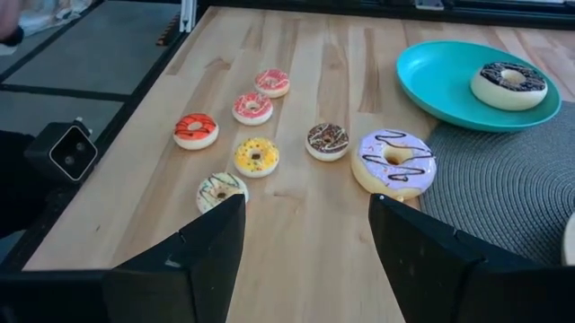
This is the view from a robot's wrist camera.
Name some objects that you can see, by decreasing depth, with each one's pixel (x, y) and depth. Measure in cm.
- teal plate: [437, 76]; 42.4 cm
- white donut: [274, 83]; 38.6 cm
- black frosted donut: [491, 73]; 37.7 cm
- white donut: [507, 86]; 35.8 cm
- white donut: [251, 109]; 35.7 cm
- white donut: [195, 131]; 32.5 cm
- white donut: [326, 142]; 31.9 cm
- yellow donut: [256, 157]; 31.3 cm
- gray woven placemat: [515, 192]; 29.9 cm
- white donut: [398, 165]; 28.8 cm
- white donut: [215, 189]; 27.7 cm
- black camera: [62, 152]; 27.3 cm

